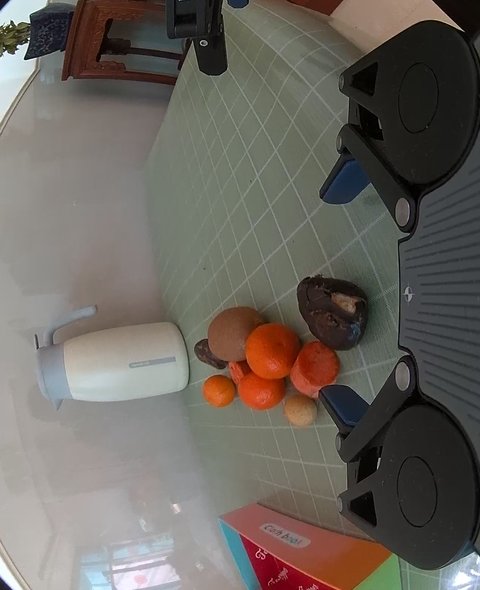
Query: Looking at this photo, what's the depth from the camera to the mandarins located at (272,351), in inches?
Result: about 7.7 in
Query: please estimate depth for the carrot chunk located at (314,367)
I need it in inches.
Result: about 6.9 in
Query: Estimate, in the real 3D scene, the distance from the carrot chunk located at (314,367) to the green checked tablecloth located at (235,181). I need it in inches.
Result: about 8.1 in
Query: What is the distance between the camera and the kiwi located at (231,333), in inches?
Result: about 9.2 in
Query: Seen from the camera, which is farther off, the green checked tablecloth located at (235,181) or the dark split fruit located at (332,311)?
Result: the green checked tablecloth
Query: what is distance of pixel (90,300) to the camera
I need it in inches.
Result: about 21.3 in
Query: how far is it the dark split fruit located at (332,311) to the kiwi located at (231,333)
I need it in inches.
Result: about 4.2 in
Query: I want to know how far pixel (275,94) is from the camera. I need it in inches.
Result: about 8.0 in
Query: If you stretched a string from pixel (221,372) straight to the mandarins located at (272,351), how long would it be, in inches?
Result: about 6.8 in
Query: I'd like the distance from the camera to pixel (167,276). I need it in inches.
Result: about 20.5 in
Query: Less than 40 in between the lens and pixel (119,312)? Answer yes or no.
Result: yes
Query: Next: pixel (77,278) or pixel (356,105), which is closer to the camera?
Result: pixel (356,105)
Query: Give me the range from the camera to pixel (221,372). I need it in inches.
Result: about 13.8 in
